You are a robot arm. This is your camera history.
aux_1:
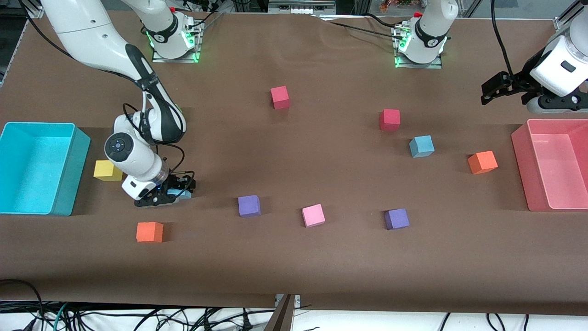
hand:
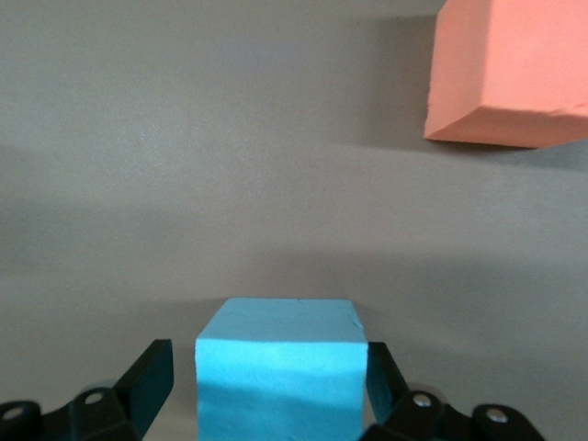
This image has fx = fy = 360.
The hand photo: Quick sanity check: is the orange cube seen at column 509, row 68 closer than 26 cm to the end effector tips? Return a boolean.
True
